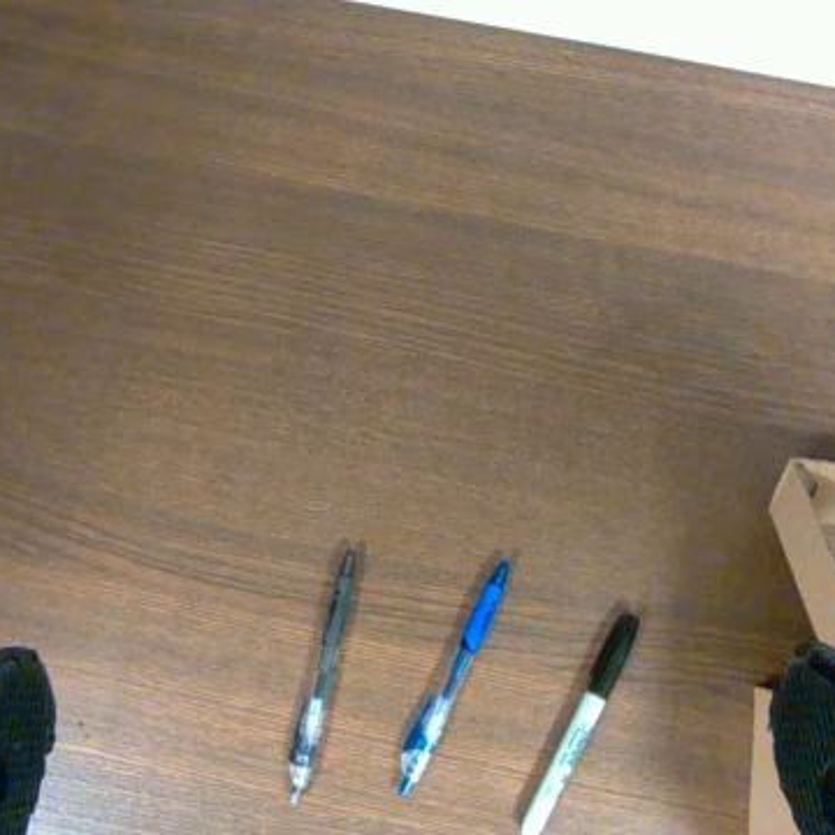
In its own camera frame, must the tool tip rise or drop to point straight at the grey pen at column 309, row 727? down
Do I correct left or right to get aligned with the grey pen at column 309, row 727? left
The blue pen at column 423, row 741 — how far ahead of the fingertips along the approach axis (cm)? 23.3
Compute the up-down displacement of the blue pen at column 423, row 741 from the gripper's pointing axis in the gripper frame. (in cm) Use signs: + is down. 28.2
